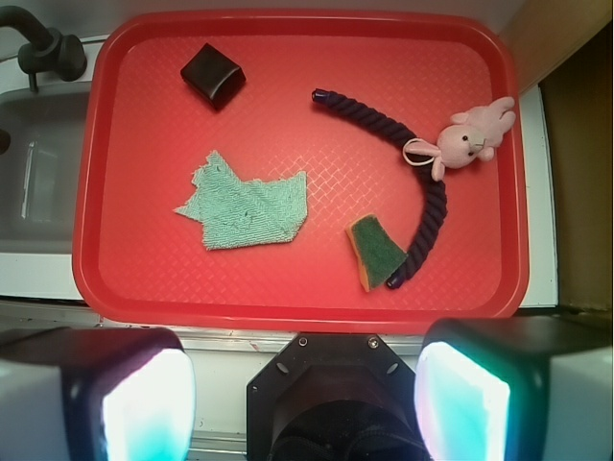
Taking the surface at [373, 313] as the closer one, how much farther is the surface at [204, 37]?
roughly 0.045 m

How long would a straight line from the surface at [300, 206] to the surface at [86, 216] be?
roughly 0.193 m

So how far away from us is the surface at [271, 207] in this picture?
roughly 0.281 m

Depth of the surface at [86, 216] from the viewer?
roughly 0.278 m

